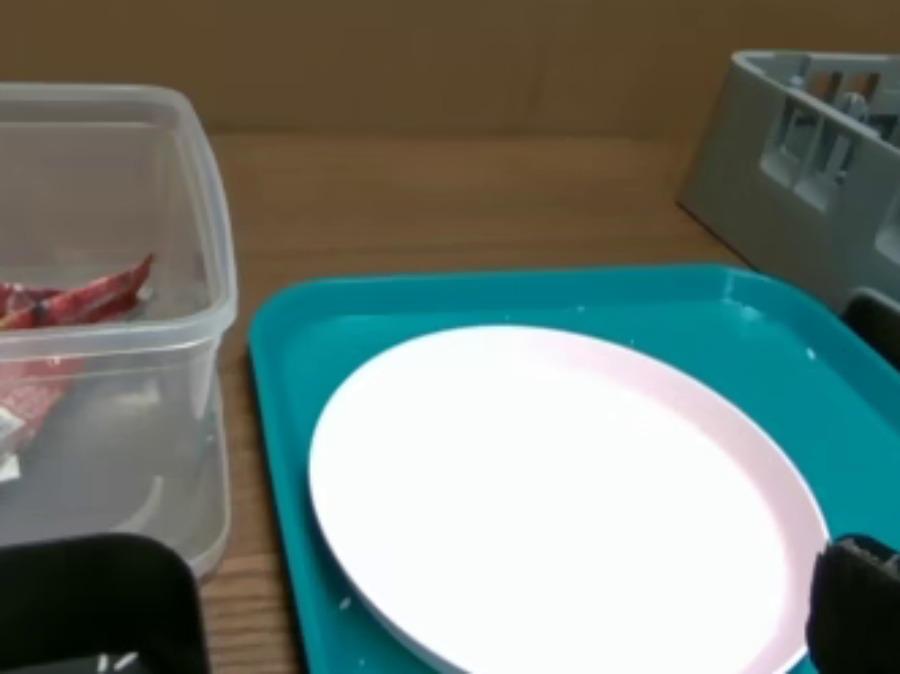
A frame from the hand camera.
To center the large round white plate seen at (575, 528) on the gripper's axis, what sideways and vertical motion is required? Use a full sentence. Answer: The alignment correction needed for the large round white plate seen at (575, 528) in the gripper's frame is 66 mm to the right and 157 mm down.
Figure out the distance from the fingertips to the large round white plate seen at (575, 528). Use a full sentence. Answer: Right now, the large round white plate is 244 mm from the gripper tips.
